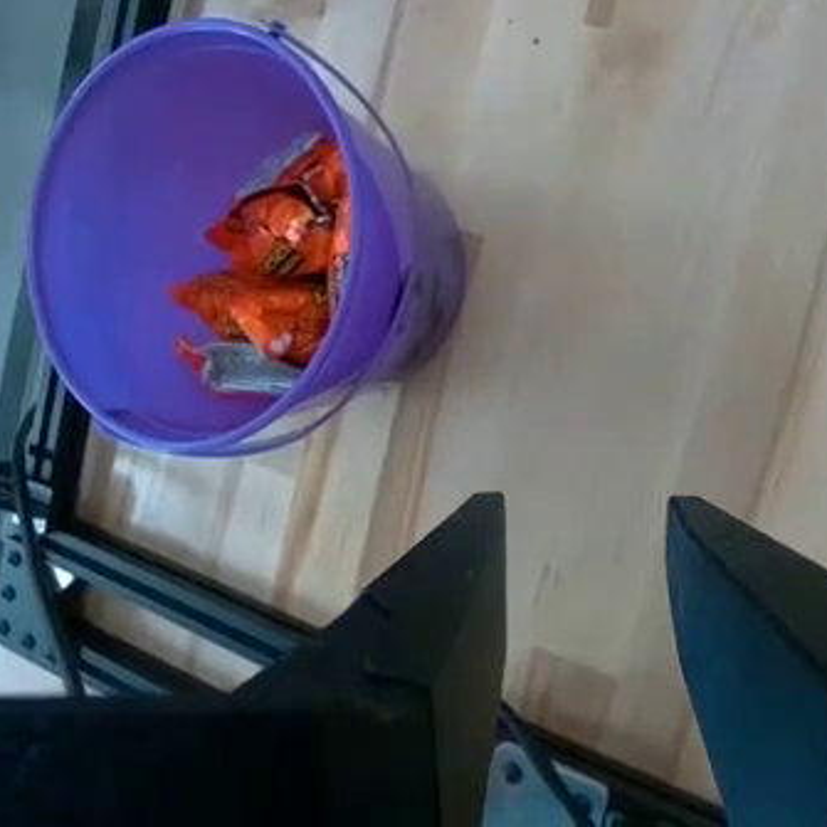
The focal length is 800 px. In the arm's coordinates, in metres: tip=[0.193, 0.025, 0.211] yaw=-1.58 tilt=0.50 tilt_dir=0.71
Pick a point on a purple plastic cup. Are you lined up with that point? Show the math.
Purple plastic cup: at (193, 107)
Spot straight below the gripper: (735, 449)
Error right in the picture: about -0.195 m
Error up in the picture: about 0.135 m
Picture right, in the arm's axes = (cos(yaw), sin(yaw)) = (cos(-1.58), sin(-1.58)) = (-0.009, -1.000)
Picture up, in the arm's axes = (-sin(yaw), cos(yaw)) = (1.000, -0.009)
Move = error right * picture right + error up * picture up = -0.195 * (-0.009, -1.000) + 0.135 * (1.000, -0.009) = (0.137, 0.194) m
Goal = tip + move = (0.193, 0.025) + (0.137, 0.194) = (0.330, 0.219) m
Length of the move = sqrt(0.137^2 + 0.194^2) = 0.237 m
Lined up (within 0.02 m)? 0.237 >= 0.02, so no
